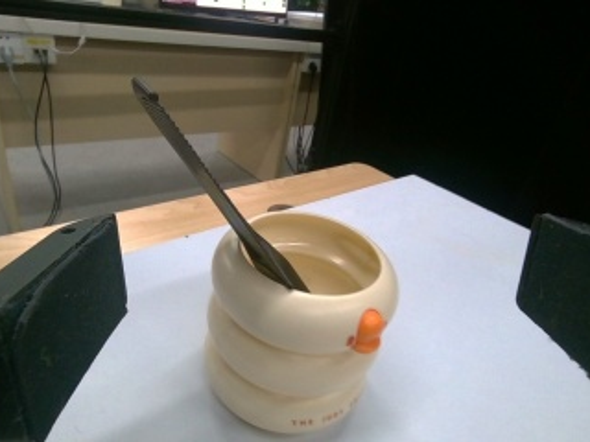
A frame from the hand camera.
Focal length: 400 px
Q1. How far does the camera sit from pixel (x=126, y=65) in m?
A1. 1.37 m

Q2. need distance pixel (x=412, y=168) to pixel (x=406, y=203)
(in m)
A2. 0.91 m

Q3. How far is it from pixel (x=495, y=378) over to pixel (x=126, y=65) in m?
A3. 1.46 m

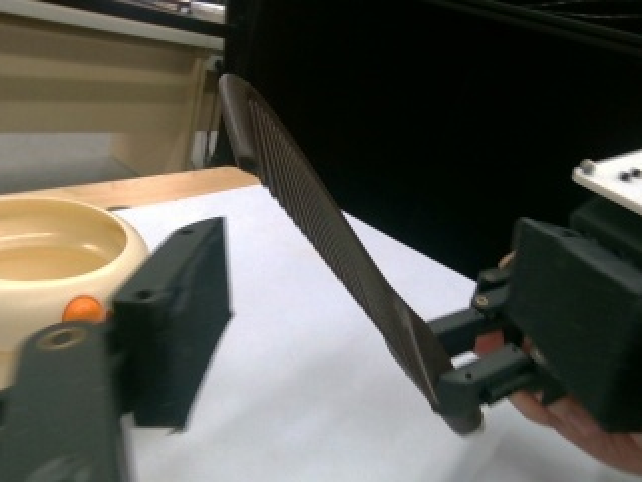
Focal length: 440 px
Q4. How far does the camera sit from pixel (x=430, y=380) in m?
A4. 0.17 m

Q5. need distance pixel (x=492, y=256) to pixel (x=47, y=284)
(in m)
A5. 1.14 m

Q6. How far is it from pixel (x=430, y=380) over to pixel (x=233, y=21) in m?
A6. 1.48 m

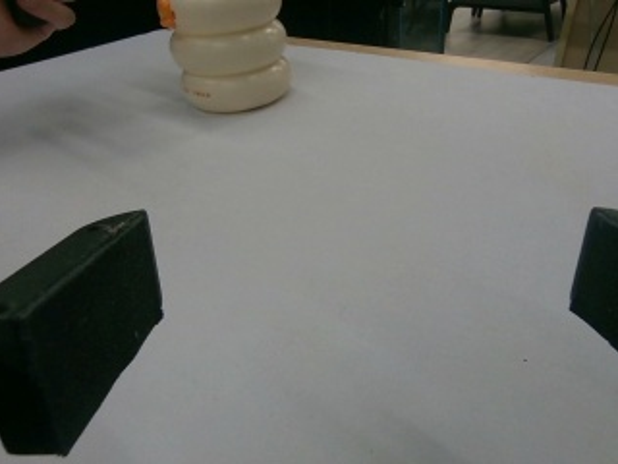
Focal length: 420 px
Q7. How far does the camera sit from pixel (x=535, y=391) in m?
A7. 0.14 m

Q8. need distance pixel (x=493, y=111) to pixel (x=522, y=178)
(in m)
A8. 0.11 m

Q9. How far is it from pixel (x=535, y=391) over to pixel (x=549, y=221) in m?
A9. 0.10 m

